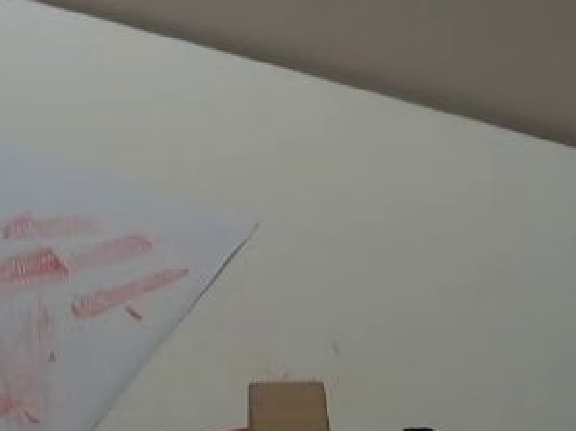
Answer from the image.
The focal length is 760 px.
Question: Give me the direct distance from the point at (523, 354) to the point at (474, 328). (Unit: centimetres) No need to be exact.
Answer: 2 cm

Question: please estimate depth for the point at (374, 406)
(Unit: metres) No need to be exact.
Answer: 0.24 m

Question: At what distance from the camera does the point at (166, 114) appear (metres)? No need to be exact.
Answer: 0.36 m

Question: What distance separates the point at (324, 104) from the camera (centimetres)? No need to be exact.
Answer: 37 cm

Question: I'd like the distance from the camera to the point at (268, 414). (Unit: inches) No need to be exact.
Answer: 6 in

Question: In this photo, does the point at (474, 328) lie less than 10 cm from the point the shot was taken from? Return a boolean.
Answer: false

